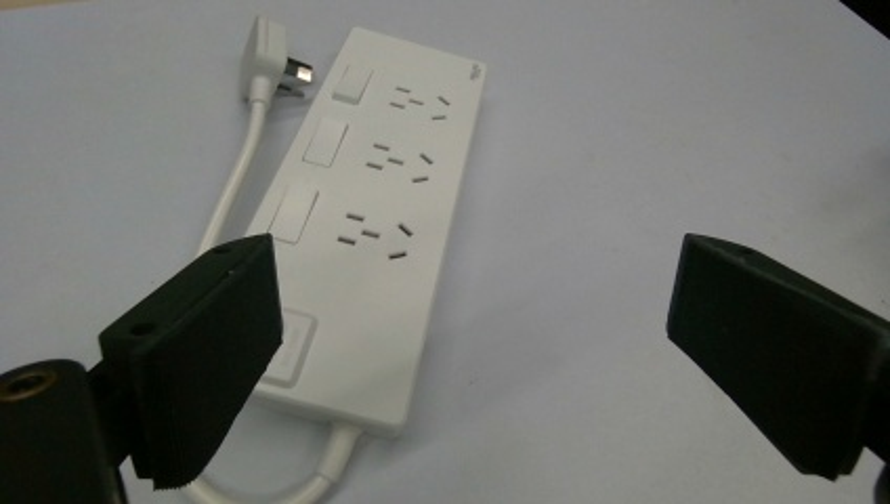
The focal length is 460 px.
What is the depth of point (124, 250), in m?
0.207
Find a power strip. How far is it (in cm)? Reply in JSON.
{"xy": [357, 206], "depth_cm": 21.0}
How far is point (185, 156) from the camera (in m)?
0.236
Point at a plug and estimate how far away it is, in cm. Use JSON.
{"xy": [273, 72], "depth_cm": 24.0}
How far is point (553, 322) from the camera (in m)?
0.224
